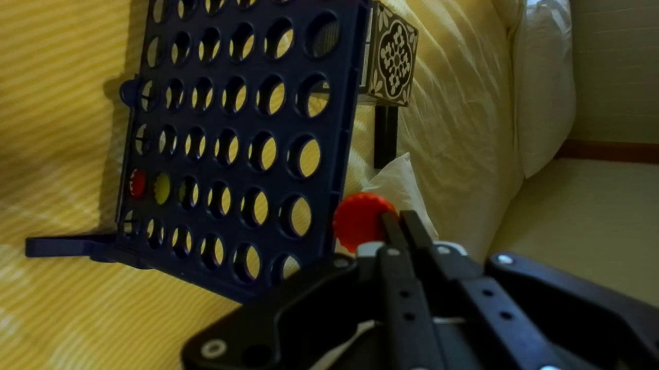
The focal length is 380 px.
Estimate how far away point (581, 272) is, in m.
1.281
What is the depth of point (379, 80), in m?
0.487
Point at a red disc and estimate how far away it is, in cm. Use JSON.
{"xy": [138, 176], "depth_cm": 30.1}
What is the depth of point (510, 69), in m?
1.365
